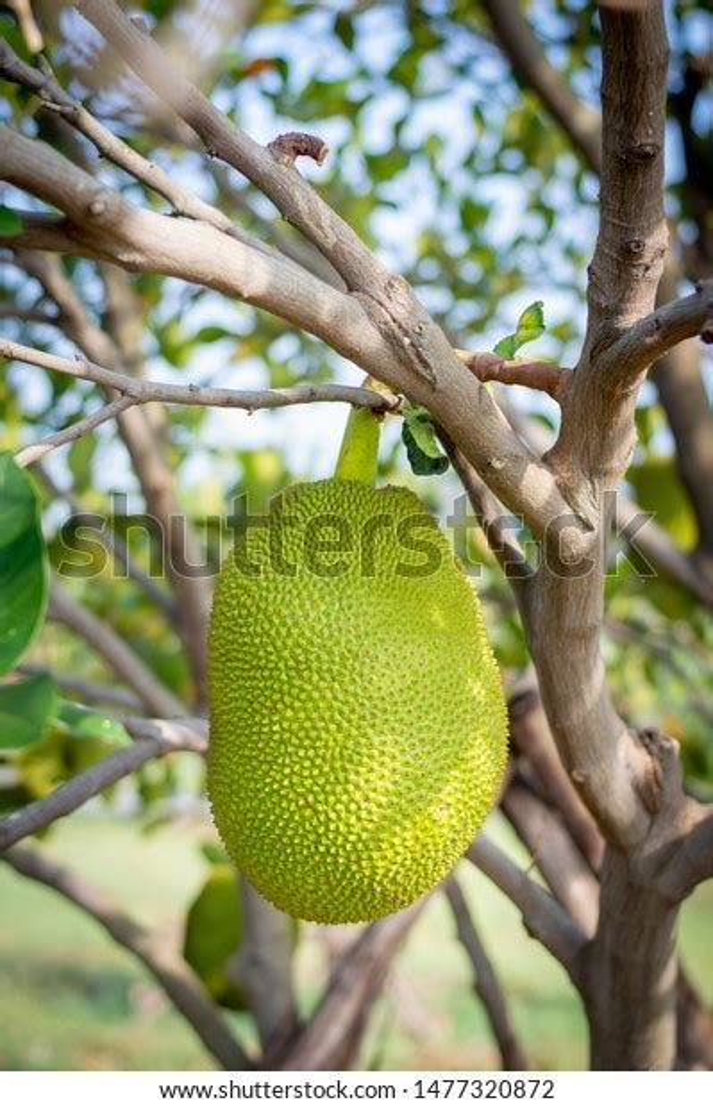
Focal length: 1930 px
The green jackfruit located at x=351, y=704 has a depth from the camera of 1.52m.
The depth of the spot at x=479, y=711 is 1.55m.
Seen from the camera, the spot at x=499, y=441 lies at a depth of 1.44m.
As the crow flies, the green jackfruit located at x=351, y=704 to the spot at x=479, y=711 is 0.11m.
